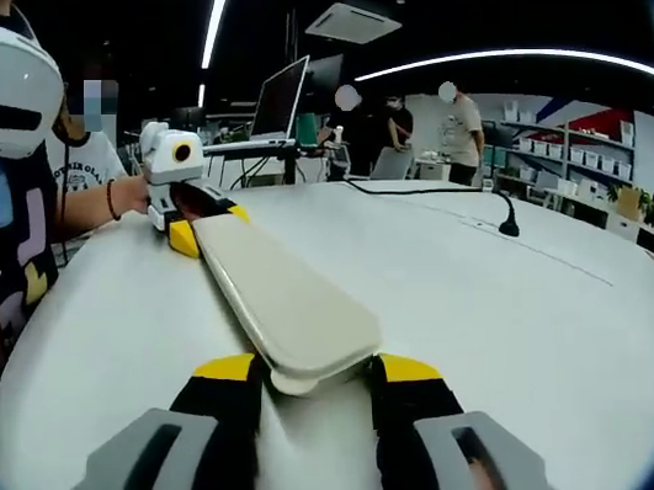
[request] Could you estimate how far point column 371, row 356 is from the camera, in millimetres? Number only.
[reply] 107
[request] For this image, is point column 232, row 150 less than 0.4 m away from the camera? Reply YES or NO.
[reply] NO
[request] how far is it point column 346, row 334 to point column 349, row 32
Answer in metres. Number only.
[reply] 3.86
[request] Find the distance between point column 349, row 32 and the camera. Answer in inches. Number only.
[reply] 104
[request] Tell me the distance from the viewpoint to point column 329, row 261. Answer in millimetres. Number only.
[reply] 247
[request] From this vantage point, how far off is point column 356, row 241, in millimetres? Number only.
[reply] 300
